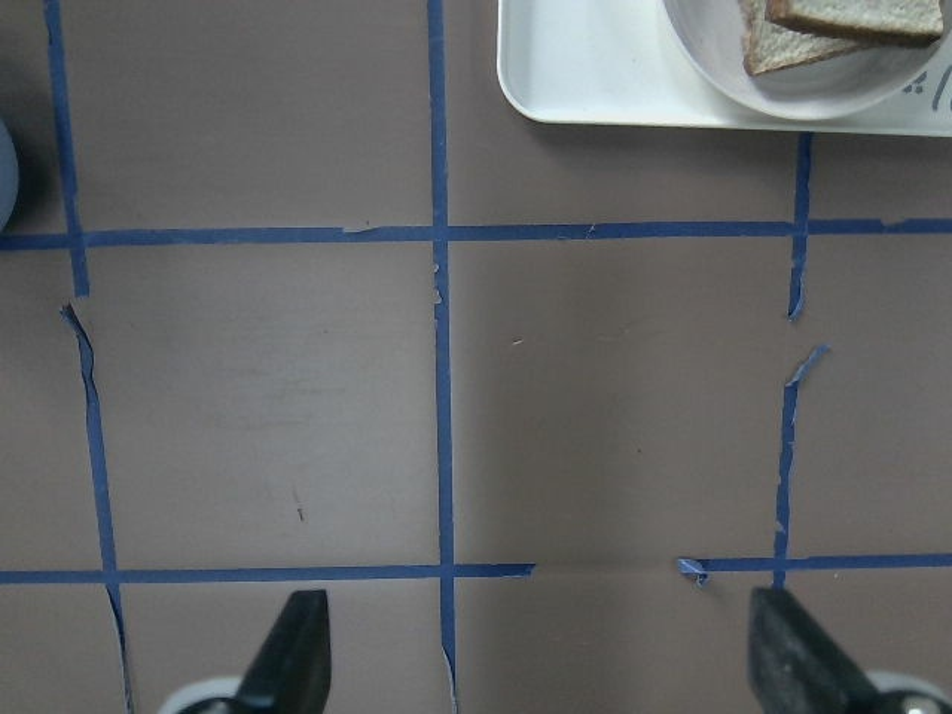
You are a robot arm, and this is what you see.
If the hand keeps moving straight where it points, how far until the fingertips are level with the plate at <844, 85>?
(a) 30.3 cm
(b) 129.3 cm
(c) 62.6 cm
(d) 267.0 cm
(a) 30.3 cm
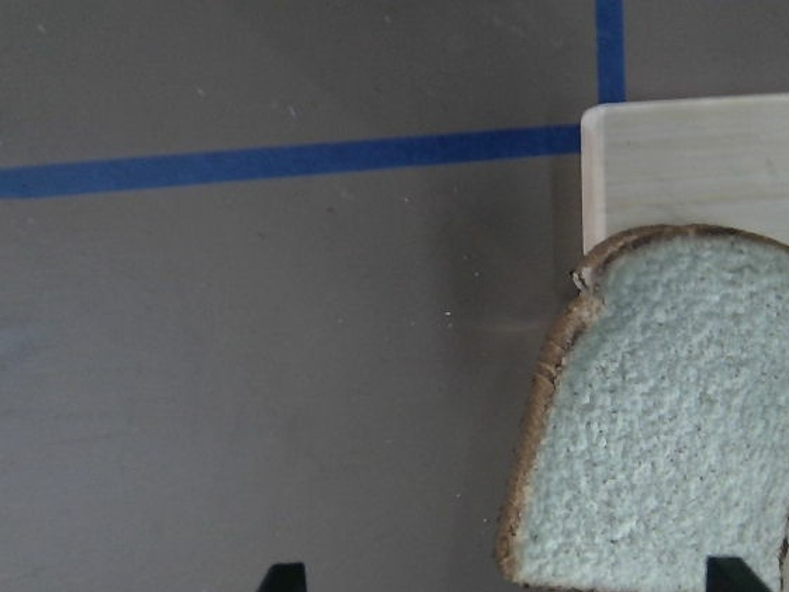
If the hand keeps moving straight where it points, how far until the fingertips are level with the bread at <682, 380>?
(a) 6.9 cm
(b) 12.9 cm
(a) 6.9 cm
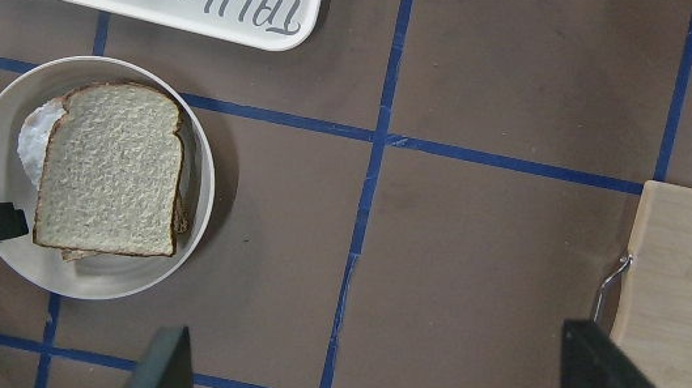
If the hand keeps moving straight where it points, how far until the fingertips are level with the bread at <107, 196>?
(a) 49.4 cm
(b) 21.0 cm
(c) 32.2 cm
(c) 32.2 cm
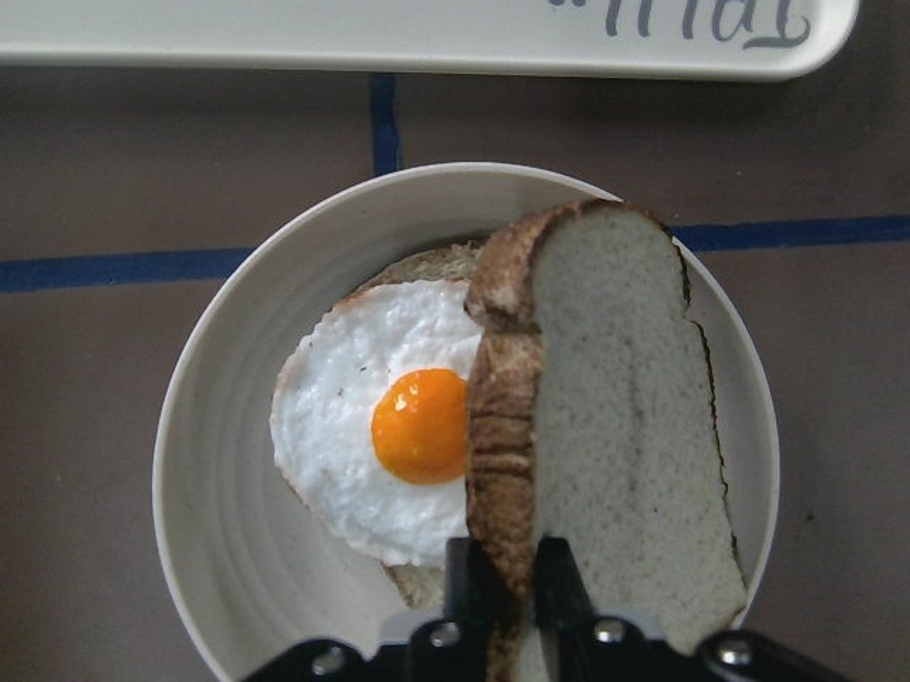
If the hand keeps moving straight where it points, how far until the fingertips are level with the plate at <260, 581>?
(a) 3.0 cm
(b) 4.9 cm
(b) 4.9 cm
